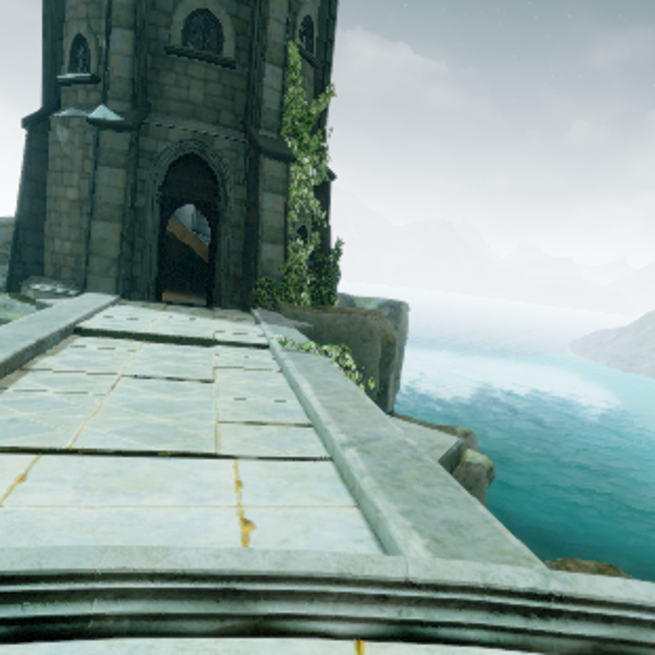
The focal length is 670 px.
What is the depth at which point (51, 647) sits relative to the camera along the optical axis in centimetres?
256

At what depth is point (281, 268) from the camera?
17.4m

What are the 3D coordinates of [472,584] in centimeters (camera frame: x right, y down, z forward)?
(64, 113, 279)

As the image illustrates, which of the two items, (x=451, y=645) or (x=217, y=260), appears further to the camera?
(x=217, y=260)

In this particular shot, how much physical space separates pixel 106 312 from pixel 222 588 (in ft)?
37.2

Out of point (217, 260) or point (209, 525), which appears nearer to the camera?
point (209, 525)

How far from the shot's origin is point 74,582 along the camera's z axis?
2768 mm

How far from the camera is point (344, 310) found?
16.8 m

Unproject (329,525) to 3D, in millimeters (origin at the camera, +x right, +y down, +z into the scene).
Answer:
(28, 1221, 4081)

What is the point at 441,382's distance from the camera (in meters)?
66.6

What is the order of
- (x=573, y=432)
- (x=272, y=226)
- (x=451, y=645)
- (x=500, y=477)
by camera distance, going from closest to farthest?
1. (x=451, y=645)
2. (x=272, y=226)
3. (x=500, y=477)
4. (x=573, y=432)

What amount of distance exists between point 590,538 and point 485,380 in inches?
1292

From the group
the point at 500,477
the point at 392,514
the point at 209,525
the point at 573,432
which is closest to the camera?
the point at 392,514

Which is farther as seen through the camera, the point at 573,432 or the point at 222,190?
the point at 573,432

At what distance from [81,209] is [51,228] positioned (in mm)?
1327

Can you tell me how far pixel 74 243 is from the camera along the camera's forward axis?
17708 millimetres

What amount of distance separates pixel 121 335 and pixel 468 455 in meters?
13.2

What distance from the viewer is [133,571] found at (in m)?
2.80

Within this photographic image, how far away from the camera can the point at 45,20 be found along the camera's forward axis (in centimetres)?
1862

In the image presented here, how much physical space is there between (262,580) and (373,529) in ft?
3.87

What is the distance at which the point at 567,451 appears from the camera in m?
45.3

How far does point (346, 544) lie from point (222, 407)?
128 inches

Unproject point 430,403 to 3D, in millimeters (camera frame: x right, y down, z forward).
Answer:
(10086, 7419, 63504)
